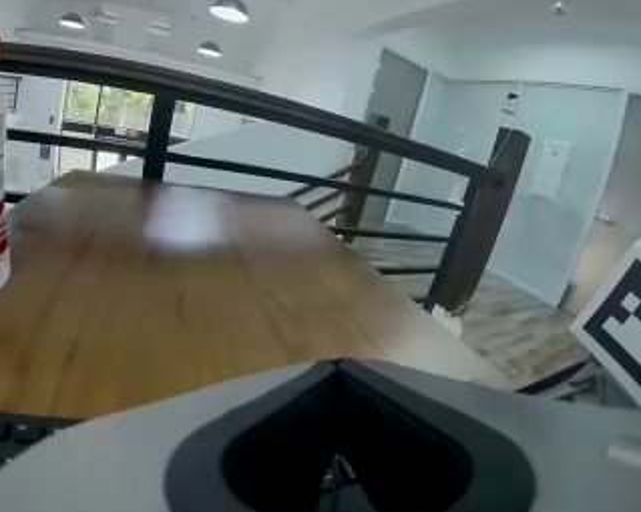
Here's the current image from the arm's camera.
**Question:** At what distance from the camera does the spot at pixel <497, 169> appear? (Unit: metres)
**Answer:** Roughly 1.455 metres from the viewpoint.

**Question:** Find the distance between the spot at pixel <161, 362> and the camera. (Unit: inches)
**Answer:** It's 8.9 inches away.

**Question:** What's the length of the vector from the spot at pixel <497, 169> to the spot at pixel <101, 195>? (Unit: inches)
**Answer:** I'd say 67.5 inches.

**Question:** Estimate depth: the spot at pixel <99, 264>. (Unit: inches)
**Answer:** Depth: 12.4 inches.

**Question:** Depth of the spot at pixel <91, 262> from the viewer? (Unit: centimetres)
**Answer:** Looks like 31.3 centimetres.

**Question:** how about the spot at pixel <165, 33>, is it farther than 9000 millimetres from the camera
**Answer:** No

